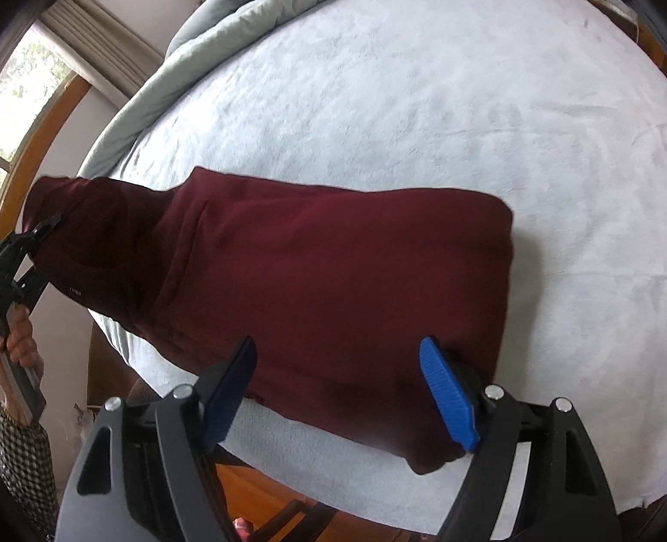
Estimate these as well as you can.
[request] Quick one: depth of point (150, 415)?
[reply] 6.3 centimetres
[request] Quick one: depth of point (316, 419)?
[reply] 16.3 centimetres
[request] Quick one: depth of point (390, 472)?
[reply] 15.3 centimetres
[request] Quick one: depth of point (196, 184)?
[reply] 27.2 centimetres
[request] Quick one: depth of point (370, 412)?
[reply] 14.3 centimetres
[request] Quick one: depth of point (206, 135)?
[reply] 39.1 centimetres
